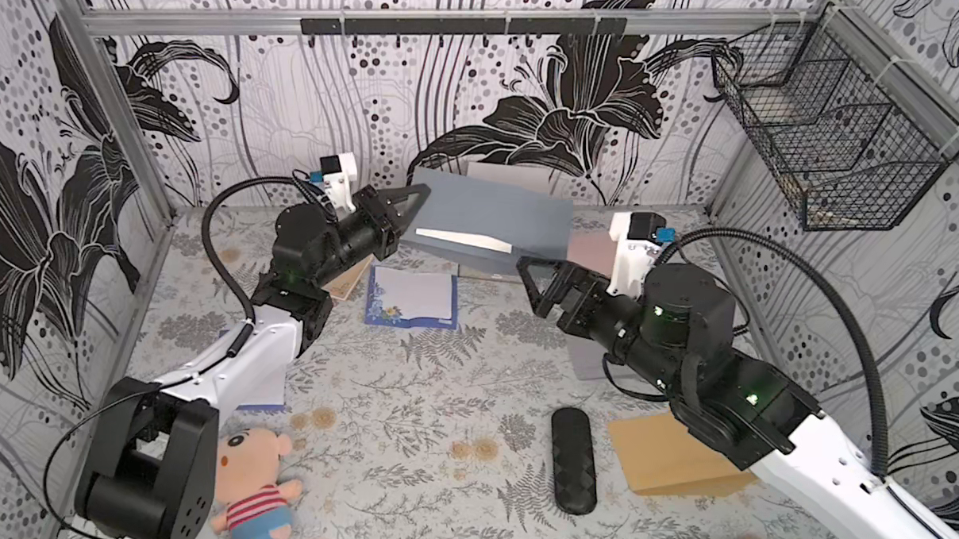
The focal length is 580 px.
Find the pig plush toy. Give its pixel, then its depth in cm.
(255, 517), 78.1 cm
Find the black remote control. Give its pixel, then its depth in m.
(571, 425), 0.907 m
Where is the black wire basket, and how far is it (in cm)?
(832, 117), 91.2 cm
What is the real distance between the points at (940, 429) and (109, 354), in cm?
127.7
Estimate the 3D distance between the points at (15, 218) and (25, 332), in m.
0.164
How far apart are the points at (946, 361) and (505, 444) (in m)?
0.584
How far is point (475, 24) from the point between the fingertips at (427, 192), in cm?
34.3
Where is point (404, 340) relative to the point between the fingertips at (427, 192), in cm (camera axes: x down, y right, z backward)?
23.3, -3.4, -25.3
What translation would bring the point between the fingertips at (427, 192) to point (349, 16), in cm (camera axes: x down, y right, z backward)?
-30.4, -12.1, -15.9
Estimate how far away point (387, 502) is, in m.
0.854
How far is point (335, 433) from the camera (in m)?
0.927
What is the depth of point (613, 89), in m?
1.068
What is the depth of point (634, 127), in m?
1.127
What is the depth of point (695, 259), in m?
1.154
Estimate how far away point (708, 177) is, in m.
1.216
